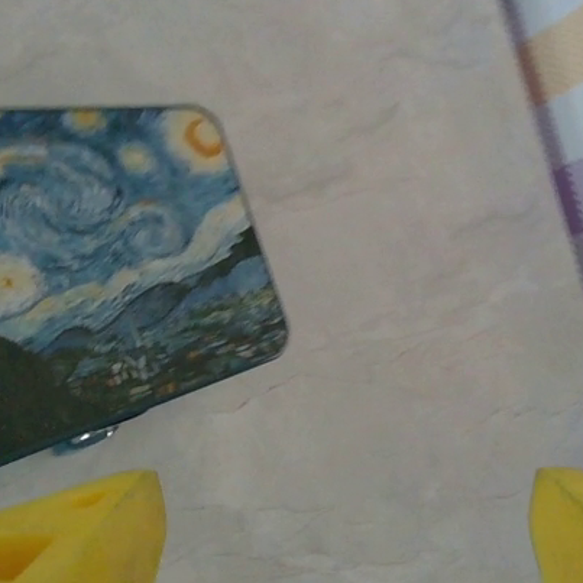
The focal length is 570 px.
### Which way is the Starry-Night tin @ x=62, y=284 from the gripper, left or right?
left

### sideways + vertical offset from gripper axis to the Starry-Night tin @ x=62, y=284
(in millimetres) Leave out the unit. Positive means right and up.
-107, -22

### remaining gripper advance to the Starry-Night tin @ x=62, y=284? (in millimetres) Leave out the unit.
126

